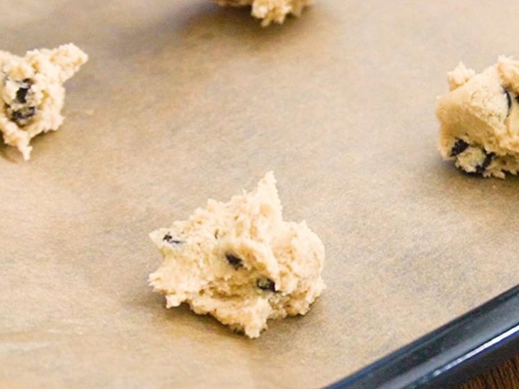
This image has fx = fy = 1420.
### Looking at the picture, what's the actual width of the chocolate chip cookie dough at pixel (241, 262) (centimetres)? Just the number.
5.1

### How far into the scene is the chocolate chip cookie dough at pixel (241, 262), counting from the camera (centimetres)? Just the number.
45.0

